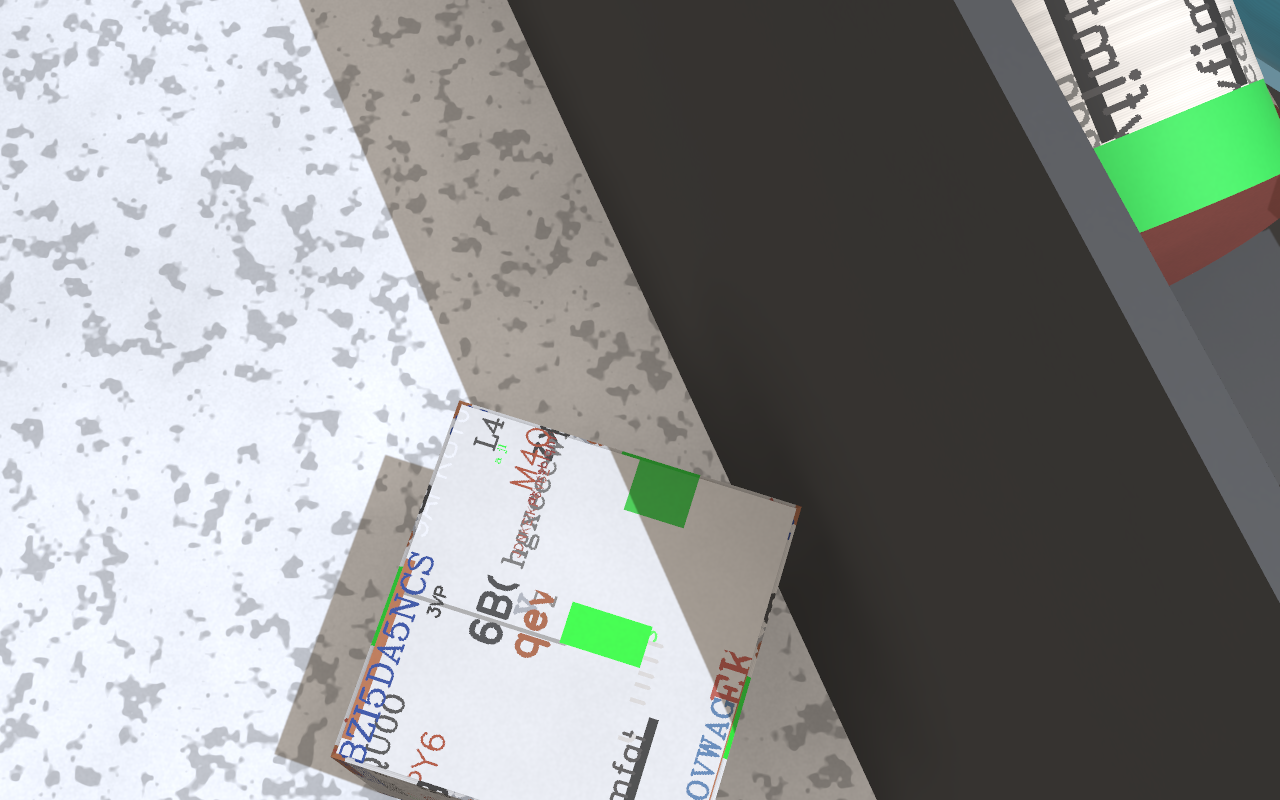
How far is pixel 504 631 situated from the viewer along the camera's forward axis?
0.298m

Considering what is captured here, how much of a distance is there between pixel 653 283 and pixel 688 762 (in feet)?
0.392

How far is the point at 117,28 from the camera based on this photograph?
409mm

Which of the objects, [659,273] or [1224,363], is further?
[1224,363]

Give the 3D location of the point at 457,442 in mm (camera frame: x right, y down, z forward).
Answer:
(-32, 7, 307)

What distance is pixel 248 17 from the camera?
0.411 metres

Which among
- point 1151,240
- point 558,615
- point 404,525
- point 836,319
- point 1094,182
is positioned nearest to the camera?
point 1094,182

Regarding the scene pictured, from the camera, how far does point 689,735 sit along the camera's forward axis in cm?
29.3

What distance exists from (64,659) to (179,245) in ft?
0.307

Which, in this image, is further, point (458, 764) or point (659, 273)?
point (659, 273)

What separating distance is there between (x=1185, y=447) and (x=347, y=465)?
0.815ft

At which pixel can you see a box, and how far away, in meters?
(565, 625), 0.298 meters

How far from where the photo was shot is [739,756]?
1.197 ft

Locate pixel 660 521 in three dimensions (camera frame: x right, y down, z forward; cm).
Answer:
(0.4, 2.1, 30.4)

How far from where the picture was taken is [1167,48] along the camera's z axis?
27.6 centimetres

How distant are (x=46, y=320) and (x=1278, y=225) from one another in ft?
0.901

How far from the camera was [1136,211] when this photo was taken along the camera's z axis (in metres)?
0.278

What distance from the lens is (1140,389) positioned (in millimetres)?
163
